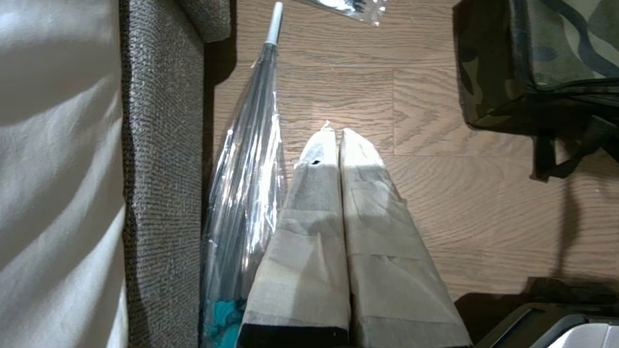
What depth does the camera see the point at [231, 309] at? 53.7 cm
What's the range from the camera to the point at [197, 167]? 48.6 cm
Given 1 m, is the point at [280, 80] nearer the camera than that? yes
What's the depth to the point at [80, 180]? 23.7 cm
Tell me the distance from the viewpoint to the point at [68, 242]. 22.5 cm
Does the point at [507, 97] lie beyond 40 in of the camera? no
